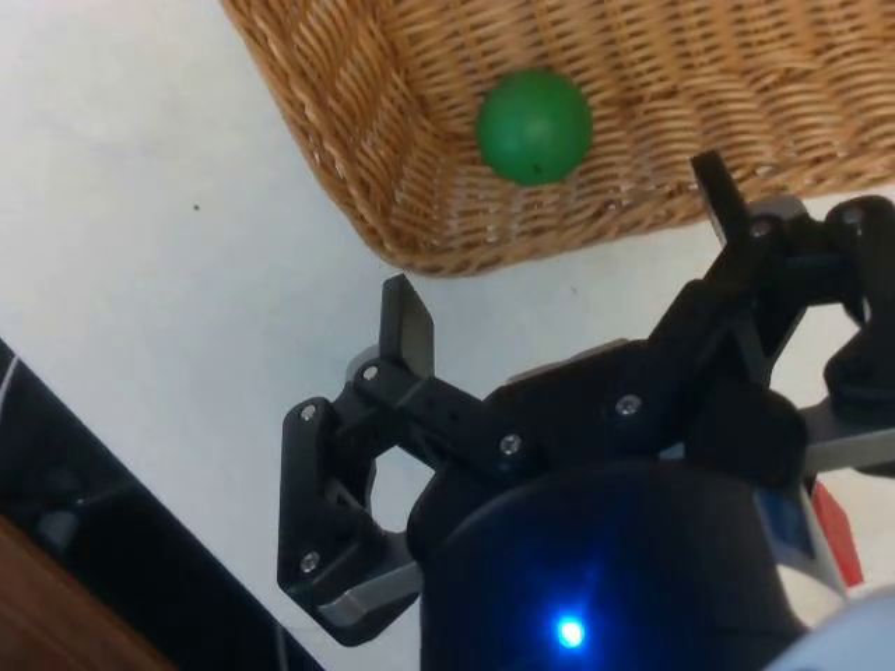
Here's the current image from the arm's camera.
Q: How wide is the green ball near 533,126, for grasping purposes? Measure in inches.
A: 1.7 in or so.
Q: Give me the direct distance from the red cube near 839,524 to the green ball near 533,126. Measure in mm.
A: I get 327 mm.
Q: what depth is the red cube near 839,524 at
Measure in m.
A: That's 0.497 m.
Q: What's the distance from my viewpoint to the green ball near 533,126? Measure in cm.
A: Depth: 30.8 cm.
